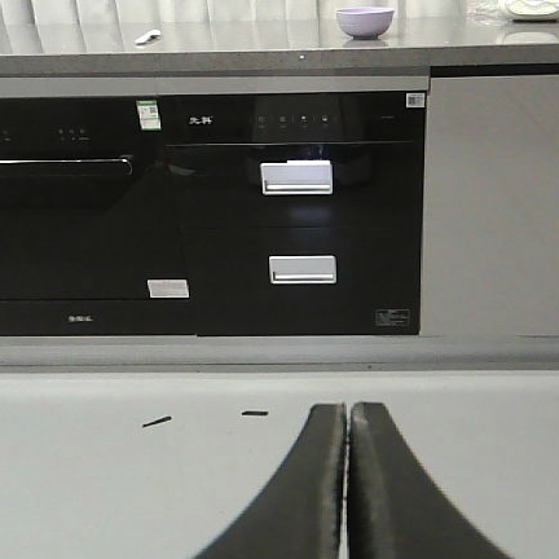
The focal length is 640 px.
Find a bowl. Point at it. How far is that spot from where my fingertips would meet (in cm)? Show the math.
Where the fingertips would meet: pixel (348, 452), depth ≈ 12.0 cm
Bowl: pixel (364, 22), depth ≈ 140.4 cm
Forward = object depth − fingertip depth = 140.4 − 12.0 = 128.4 cm
Right of the fingertips ≈ 3.5 cm
Down from the fingertips ≈ -61.6 cm
Distance = √(forward² + right² + down²) = √(128.4² + 3.5² + (-61.6)²) = 142.5 cm
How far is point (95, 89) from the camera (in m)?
1.404
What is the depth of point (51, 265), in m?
1.614
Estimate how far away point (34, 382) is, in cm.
172.4
